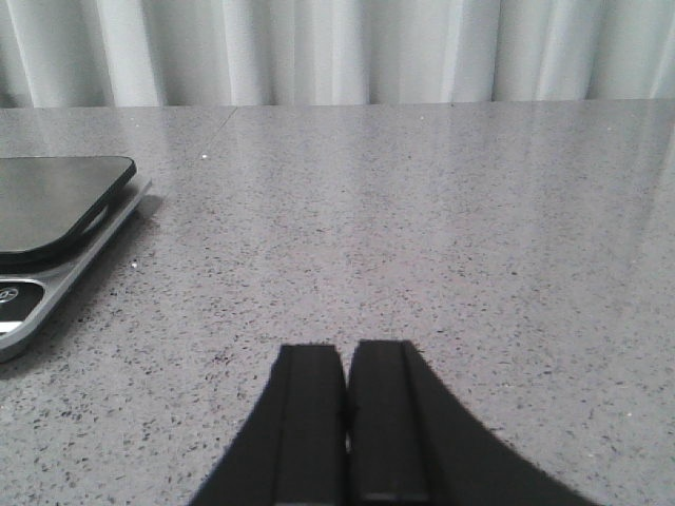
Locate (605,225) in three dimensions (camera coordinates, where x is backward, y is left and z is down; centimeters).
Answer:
(-35.3, -18.3, -1.1)

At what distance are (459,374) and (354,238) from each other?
135 millimetres

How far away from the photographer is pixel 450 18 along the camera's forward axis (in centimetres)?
63.4

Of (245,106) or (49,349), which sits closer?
(49,349)

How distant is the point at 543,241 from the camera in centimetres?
33.6

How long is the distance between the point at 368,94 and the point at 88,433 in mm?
566

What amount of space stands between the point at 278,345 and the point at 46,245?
0.132 meters

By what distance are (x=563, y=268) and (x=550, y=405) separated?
0.116m

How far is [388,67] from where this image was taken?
0.681 meters

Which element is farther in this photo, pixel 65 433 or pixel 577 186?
pixel 577 186

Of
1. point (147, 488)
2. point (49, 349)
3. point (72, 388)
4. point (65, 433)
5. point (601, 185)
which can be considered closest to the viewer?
point (147, 488)

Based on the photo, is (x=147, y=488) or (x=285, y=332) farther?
(x=285, y=332)

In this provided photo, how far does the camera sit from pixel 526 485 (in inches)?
2.53

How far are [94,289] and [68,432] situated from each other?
0.106 m

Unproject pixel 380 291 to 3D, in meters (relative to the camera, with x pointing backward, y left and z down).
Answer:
(-0.288, -0.026, 0.028)

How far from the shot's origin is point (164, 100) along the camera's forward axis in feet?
2.235

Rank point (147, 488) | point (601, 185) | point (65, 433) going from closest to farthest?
1. point (147, 488)
2. point (65, 433)
3. point (601, 185)

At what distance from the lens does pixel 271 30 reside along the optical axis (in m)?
0.653

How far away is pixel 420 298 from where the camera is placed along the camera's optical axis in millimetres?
281

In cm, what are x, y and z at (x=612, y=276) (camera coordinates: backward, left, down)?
(-29.8, -15.8, 2.0)

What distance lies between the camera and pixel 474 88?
672mm

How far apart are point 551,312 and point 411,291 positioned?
2.81 inches

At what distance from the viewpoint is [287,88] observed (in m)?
0.690
